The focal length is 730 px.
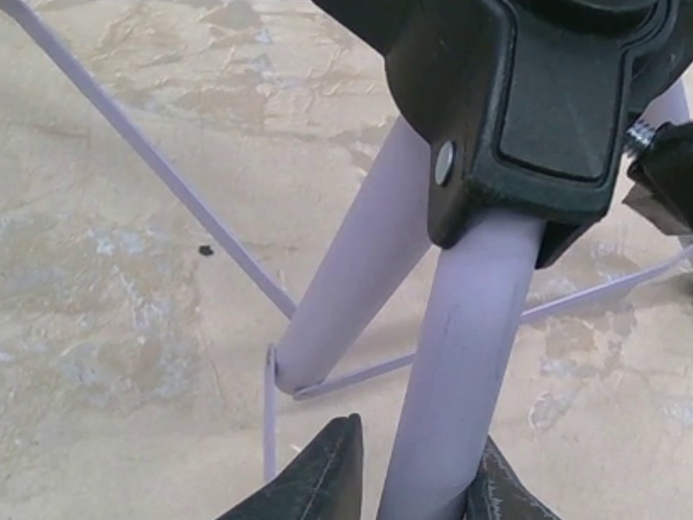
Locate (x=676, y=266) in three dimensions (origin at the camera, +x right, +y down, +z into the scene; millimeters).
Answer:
(182, 3, 383)

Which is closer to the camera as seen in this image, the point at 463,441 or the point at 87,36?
the point at 463,441

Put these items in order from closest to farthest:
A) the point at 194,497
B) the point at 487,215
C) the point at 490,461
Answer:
1. the point at 487,215
2. the point at 490,461
3. the point at 194,497

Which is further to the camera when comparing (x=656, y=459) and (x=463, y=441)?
(x=656, y=459)

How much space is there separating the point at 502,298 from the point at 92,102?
0.274 m

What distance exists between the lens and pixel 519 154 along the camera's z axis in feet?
0.283

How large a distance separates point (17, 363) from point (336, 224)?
0.456 feet

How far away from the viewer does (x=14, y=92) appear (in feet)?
1.066

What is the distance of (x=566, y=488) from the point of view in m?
0.311

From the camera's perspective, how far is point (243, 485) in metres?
0.279

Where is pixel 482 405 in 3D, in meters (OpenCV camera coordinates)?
(0.019, 0.021, 0.102)

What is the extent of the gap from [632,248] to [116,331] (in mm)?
259

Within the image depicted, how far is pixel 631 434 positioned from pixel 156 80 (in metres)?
0.273

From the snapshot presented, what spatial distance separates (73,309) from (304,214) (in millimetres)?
103

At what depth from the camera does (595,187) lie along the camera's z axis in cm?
8.7

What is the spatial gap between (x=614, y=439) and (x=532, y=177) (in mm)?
279

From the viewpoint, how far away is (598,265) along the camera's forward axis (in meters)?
0.369

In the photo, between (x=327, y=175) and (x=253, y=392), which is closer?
(x=253, y=392)

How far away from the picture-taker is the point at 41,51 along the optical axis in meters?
0.336

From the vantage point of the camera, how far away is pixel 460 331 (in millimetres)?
99

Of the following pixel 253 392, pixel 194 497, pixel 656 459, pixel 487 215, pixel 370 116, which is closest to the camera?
pixel 487 215

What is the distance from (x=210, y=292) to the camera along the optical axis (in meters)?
0.309

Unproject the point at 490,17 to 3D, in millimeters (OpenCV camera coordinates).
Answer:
(17, -29, 88)
